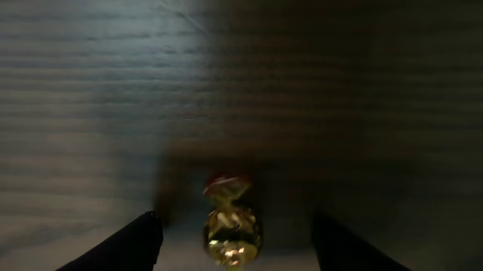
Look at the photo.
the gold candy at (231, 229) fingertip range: 1.4 centimetres
